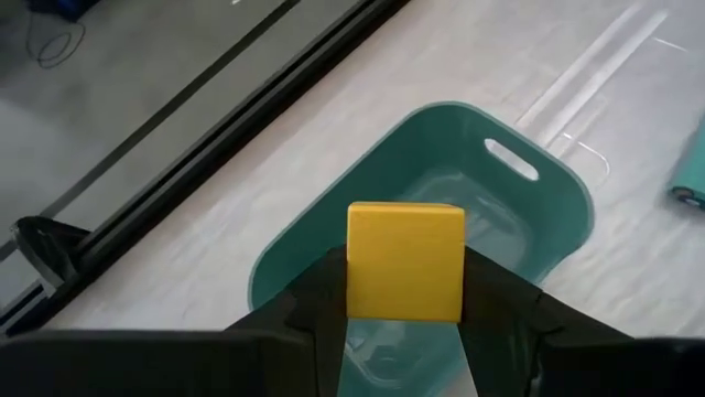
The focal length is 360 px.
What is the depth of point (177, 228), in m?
0.281
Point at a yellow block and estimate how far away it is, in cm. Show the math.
Location: (404, 235)
Edge pixels: (347, 259), (463, 263)
Size in pixels = √((463 - 347)² + (263 - 259)²) = 116 px
True size ≈ 2.9 cm
Distance = focal length × true size / size in pixels = 360 × 2.9 / 116 = 9.0 cm
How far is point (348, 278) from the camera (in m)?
0.091
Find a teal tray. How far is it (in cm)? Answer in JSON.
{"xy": [432, 164], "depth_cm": 23.2}
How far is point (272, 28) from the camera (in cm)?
121.9
